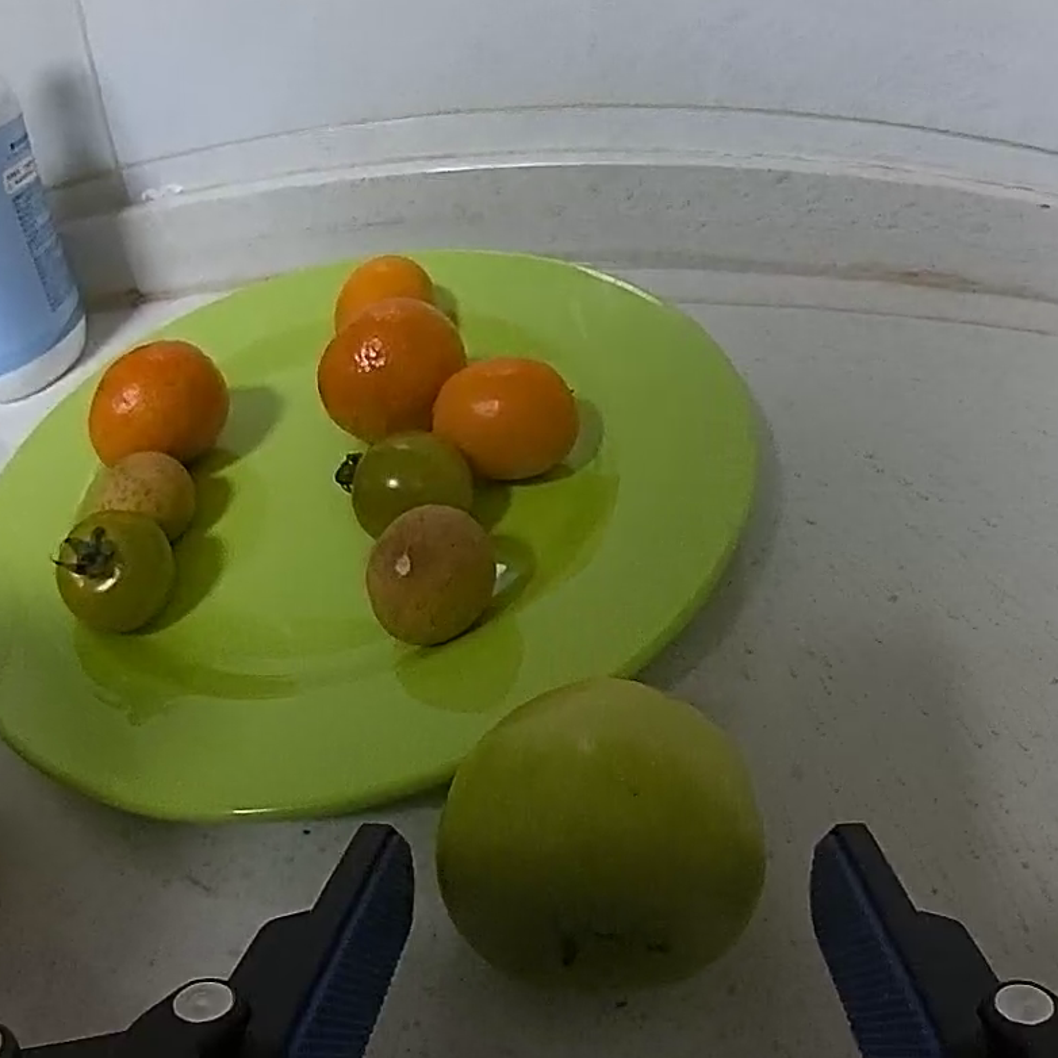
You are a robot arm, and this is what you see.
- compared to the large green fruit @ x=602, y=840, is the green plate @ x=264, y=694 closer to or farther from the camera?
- Farther.
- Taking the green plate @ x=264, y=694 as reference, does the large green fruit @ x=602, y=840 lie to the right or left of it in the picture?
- Right.
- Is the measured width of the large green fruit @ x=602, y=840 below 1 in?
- No.
